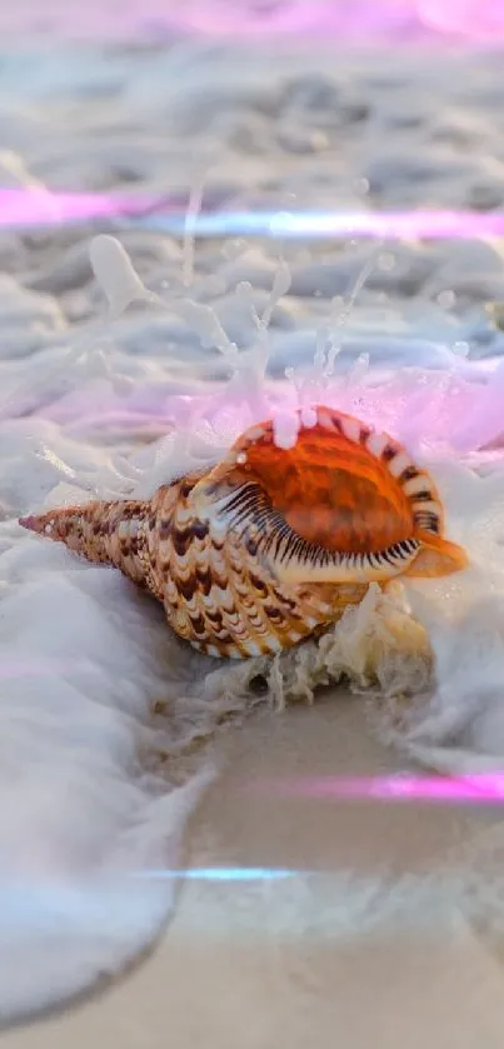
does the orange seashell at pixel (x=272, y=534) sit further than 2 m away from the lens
No

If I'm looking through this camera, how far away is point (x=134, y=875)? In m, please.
0.82 m

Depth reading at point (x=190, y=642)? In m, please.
1.00 m

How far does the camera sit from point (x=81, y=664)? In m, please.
0.96 m

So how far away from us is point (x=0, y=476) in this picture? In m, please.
1.30 m

